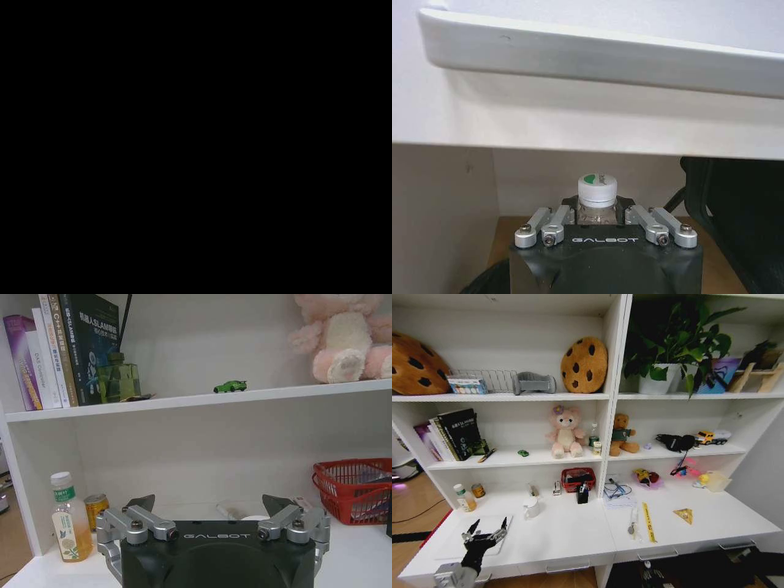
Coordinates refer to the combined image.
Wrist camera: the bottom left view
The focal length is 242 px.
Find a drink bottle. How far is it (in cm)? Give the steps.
Position in the image: (68, 517)
Opposite edges: (60, 472), (79, 561)
Size in the image = sqrt((79 - 60)^2 + (561 - 472)^2) = 91 px
Real size ≈ 20.8 cm
Distance from the camera = focal length * real size / size in the image = 242 * 20.8 / 91 = 55.3 cm
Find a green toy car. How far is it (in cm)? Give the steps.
Position in the image: (229, 386)
Opposite edges: (213, 388), (246, 385)
Size in the image = sqrt((246 - 213)^2 + (388 - 385)^2) = 33 px
Real size ≈ 7.8 cm
Distance from the camera = focal length * real size / size in the image = 242 * 7.8 / 33 = 57.2 cm
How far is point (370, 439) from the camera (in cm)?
70.2
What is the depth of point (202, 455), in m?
0.745
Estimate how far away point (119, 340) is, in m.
0.677
